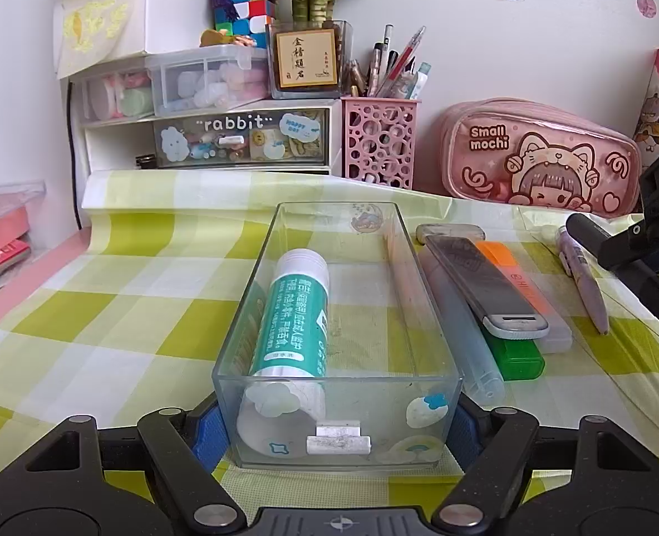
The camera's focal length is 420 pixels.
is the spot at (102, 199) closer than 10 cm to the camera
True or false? false
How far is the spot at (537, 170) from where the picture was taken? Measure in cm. 35.2
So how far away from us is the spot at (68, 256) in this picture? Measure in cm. 29.6
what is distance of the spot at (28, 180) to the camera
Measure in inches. 18.5
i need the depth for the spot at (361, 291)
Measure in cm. 24.1
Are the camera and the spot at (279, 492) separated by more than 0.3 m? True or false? false
